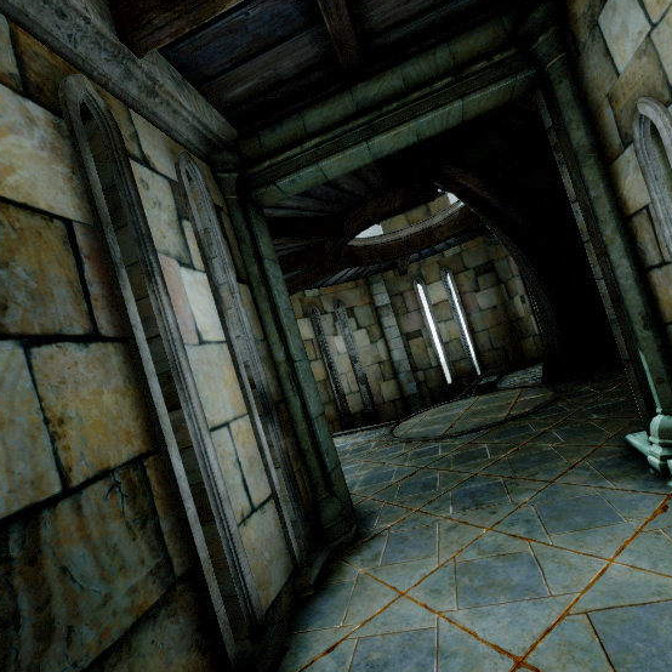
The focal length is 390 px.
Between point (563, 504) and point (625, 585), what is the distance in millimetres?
1084

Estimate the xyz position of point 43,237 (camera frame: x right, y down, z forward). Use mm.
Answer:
(-1351, -452, 1884)

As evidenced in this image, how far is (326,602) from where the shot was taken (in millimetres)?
2780

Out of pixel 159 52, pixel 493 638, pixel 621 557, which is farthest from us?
pixel 159 52

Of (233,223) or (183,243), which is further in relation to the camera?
(233,223)

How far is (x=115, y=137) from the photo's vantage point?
8.41ft

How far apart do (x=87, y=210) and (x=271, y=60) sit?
2353mm

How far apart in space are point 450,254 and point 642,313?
930cm

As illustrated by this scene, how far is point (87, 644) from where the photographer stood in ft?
4.77

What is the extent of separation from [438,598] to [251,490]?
144 cm

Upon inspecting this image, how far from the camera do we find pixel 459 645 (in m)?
1.99

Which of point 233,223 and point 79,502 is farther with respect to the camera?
point 233,223

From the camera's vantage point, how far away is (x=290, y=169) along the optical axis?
13.2 ft

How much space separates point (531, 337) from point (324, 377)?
637 centimetres

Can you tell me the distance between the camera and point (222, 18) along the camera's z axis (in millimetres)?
3080

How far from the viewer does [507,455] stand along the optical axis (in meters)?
4.58

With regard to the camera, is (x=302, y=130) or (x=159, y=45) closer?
(x=159, y=45)

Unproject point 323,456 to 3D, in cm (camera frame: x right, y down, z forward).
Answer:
(-12, 124, 394)

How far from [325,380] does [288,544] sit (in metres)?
8.40

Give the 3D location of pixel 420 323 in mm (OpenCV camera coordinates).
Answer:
(2720, -384, 12341)

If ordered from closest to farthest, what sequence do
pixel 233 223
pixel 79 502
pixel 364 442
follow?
pixel 79 502
pixel 233 223
pixel 364 442

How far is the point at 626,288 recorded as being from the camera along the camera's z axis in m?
3.12

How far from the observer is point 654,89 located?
92.8 inches
